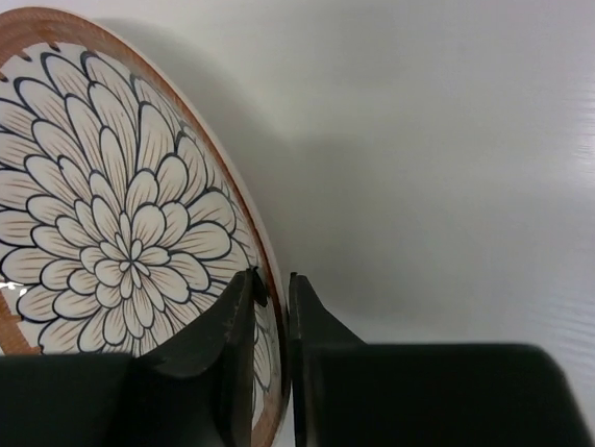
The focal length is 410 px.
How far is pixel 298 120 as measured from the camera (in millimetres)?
140

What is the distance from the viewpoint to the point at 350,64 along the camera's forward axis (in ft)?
0.414

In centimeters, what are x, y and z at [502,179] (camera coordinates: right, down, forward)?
(5.8, -1.2, 11.5)

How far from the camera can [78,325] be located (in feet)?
0.689

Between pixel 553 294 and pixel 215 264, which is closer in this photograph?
pixel 553 294

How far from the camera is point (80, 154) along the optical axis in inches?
7.39

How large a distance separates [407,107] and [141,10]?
11.1cm

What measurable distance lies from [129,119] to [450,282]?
13.9 cm

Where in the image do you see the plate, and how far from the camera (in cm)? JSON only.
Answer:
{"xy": [114, 241], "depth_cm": 19.3}

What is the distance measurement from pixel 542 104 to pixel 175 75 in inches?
4.95

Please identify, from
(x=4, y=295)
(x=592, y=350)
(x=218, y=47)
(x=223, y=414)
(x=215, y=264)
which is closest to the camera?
(x=223, y=414)

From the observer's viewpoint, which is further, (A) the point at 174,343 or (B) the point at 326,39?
(B) the point at 326,39

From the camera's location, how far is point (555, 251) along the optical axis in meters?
0.114

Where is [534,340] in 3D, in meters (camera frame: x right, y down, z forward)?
(0.072, 0.036, 0.123)

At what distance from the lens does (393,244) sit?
136 millimetres

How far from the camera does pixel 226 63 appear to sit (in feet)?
0.481

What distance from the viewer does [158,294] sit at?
0.188 meters

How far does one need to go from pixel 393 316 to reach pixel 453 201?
0.046 metres
